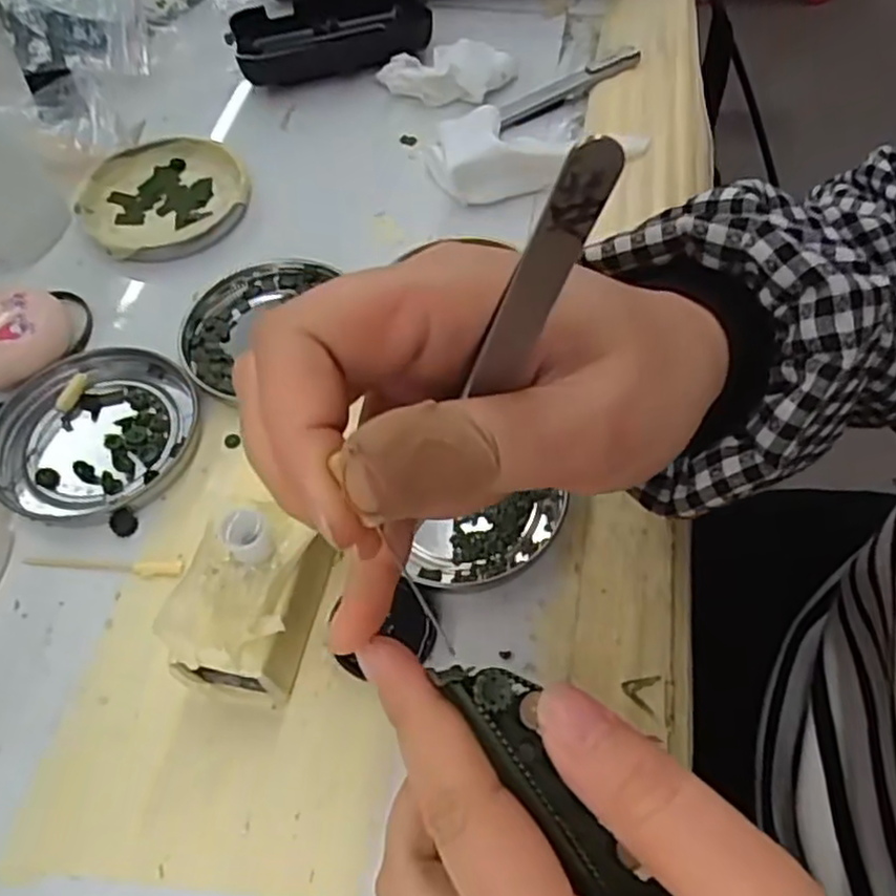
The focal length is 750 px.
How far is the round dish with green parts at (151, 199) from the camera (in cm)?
37.3
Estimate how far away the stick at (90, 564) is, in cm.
27.1
